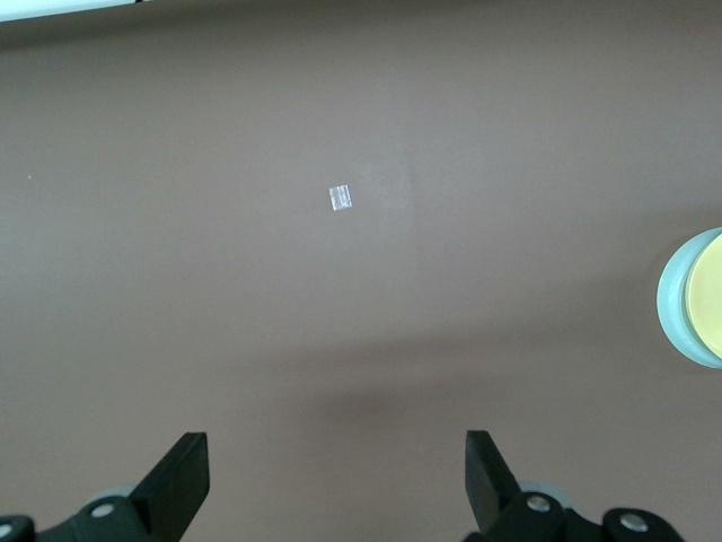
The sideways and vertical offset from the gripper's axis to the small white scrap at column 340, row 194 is 2.2 centimetres left and 13.1 centimetres up.
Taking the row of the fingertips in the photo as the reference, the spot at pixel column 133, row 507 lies below it.
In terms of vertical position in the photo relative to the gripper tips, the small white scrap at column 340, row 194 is further up.
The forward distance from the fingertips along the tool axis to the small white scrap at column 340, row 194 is 41.3 centimetres.
